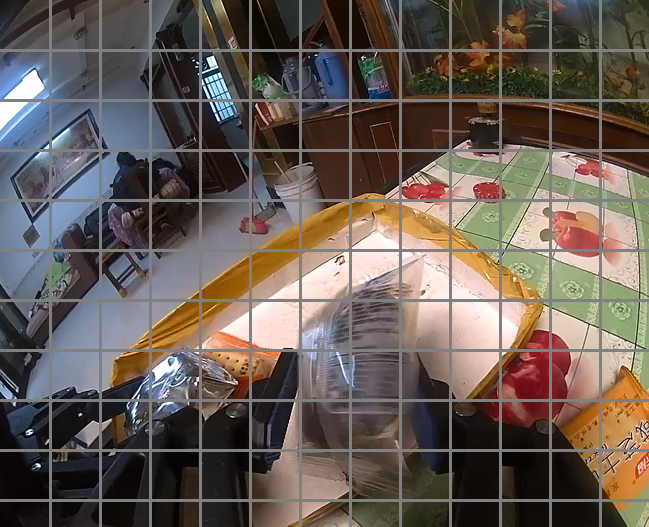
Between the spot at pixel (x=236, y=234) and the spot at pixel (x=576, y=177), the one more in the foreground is the spot at pixel (x=576, y=177).
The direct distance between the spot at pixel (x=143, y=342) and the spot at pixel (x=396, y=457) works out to 221 mm.
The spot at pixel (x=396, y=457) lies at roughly 97 mm from the camera.
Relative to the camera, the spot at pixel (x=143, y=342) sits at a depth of 208 mm.
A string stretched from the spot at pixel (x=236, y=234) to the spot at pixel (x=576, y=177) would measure 2319 mm.
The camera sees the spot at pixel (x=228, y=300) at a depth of 238 mm.
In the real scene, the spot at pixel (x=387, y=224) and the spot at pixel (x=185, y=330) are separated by 204 mm, point to point.
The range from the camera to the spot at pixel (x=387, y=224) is 250 mm.
